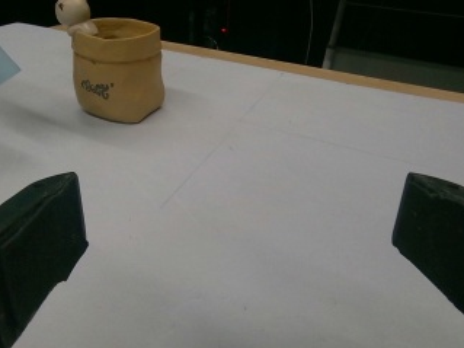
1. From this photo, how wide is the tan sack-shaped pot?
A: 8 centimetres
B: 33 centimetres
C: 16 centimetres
A: 8 centimetres
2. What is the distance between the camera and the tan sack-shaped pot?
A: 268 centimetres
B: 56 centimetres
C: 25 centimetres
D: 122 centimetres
C: 25 centimetres
